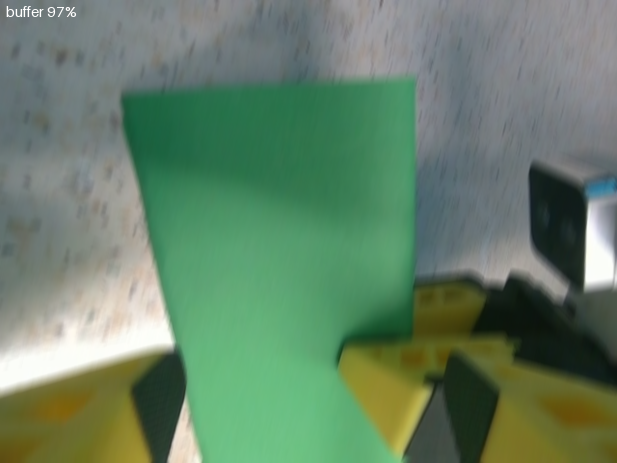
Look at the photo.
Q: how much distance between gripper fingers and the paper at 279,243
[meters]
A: From the fingertips, the distance to the paper at 279,243 comes to 0.051 m.
